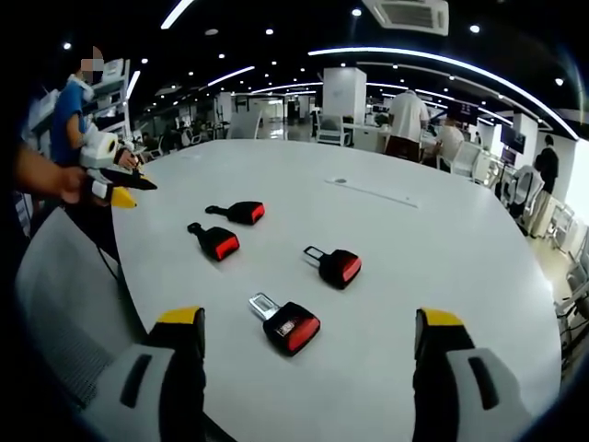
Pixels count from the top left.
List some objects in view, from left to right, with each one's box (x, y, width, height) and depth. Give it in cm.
white chair: [181, 128, 21, 19]; 429.4 cm
black seat belt buckle: [187, 223, 53, 39]; 29.0 cm
black seat belt buckle: [205, 202, 60, 24]; 37.5 cm
white chair: [227, 110, 34, 29]; 158.7 cm
black seat belt buckle: [249, 293, 71, 63]; 17.7 cm
black seat belt buckle: [304, 246, 58, 43]; 25.0 cm
white chair: [317, 114, 34, 32]; 285.2 cm

